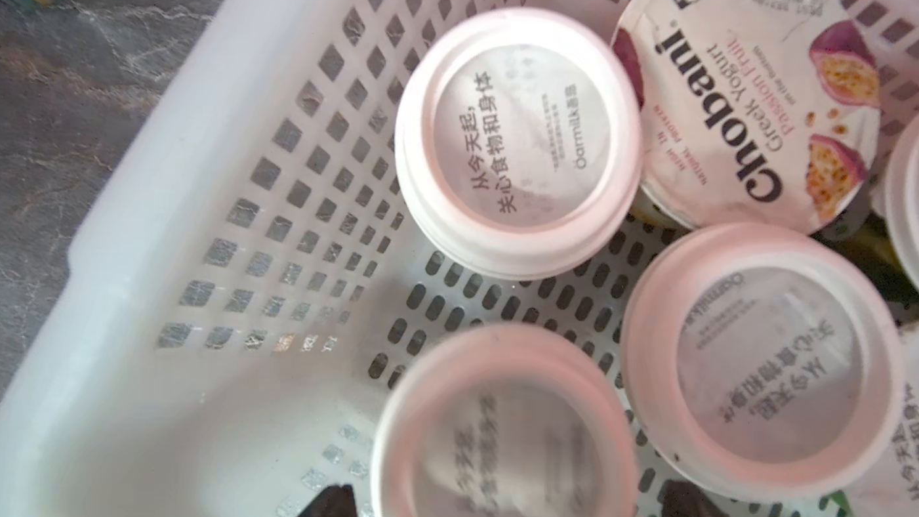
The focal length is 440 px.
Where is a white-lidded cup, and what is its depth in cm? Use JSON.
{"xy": [517, 138], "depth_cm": 12.5}
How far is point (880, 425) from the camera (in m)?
0.11
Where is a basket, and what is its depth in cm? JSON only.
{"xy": [259, 294], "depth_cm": 11.7}
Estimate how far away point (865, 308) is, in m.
0.12
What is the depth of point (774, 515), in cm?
19.7
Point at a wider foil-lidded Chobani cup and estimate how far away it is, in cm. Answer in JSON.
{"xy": [740, 48], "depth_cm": 15.2}
